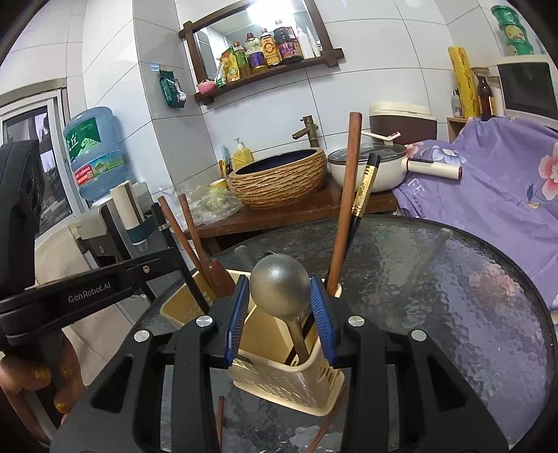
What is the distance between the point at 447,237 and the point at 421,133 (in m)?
0.523

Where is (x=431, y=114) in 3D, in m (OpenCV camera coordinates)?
(0.647, -0.470, 0.648)

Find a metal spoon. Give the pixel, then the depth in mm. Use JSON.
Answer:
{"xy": [281, 291], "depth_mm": 122}

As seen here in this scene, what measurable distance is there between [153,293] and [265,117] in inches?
38.73

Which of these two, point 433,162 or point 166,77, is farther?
point 166,77

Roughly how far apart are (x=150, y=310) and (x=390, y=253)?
54.1 centimetres

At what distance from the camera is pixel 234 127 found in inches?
40.53

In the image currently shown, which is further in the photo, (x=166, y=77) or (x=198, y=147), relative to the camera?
(x=198, y=147)

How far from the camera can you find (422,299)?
257mm

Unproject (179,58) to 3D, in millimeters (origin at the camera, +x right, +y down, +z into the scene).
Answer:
(-535, -899, 800)

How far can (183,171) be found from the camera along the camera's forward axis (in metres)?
0.863

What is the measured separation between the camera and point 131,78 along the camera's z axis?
592mm

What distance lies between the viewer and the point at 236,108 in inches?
38.52

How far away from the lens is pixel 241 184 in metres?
0.724

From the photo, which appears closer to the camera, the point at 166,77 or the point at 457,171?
the point at 457,171

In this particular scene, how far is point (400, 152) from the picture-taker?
55.9cm

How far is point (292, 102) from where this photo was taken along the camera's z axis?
91.9 centimetres

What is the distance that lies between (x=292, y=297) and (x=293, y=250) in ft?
1.229
